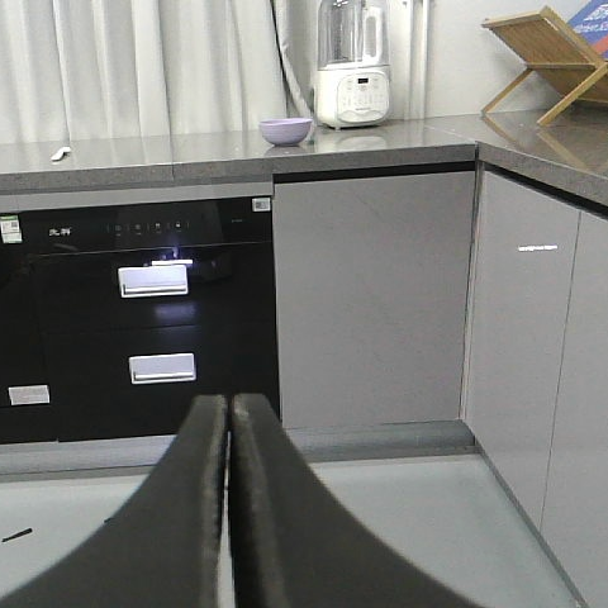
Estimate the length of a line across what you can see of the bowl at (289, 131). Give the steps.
Actual size ≈ 11.4 cm
Endpoints: (261, 131), (308, 131)
Size in pixels = 308 − 261 = 47 px
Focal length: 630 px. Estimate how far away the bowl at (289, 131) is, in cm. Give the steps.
Depth = focal length × actual size ÷ size in pixels = 630 × 11.4 ÷ 47 = 152.8 cm
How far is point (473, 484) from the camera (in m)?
1.57
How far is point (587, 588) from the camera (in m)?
1.08
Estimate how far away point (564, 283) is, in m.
1.10
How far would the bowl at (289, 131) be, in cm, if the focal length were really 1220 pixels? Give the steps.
Depth = focal length × actual size ÷ size in pixels = 1220 × 11.4 ÷ 47 = 295.9 cm
